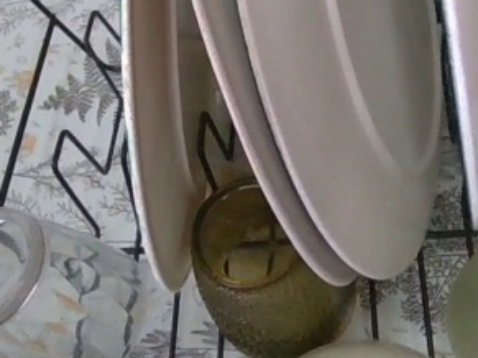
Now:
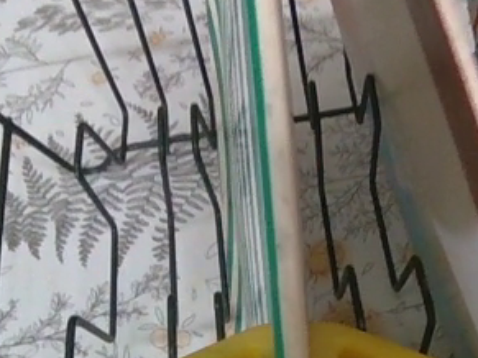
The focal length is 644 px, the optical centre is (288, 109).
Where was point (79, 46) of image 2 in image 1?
out of view
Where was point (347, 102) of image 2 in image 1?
hidden
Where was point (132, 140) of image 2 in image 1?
hidden
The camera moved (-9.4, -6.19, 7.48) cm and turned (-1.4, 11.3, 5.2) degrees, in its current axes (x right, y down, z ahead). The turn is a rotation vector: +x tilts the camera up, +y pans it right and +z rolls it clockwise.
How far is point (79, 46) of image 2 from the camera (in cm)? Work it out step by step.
In image 1: out of view, so can't triangulate
Estimated depth ≈ 39.9 cm
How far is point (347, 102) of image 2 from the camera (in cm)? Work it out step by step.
In image 1: hidden, so can't triangulate
Estimated depth ≈ 37.0 cm
